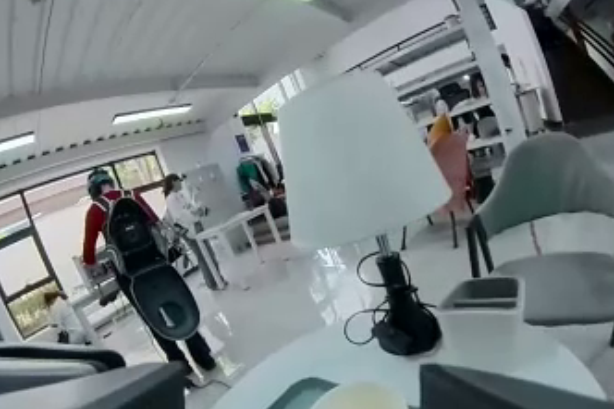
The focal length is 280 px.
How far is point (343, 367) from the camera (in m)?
0.38
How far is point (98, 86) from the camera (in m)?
2.64
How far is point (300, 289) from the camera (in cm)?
253.4
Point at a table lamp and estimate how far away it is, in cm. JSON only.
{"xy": [363, 173], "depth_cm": 26.7}
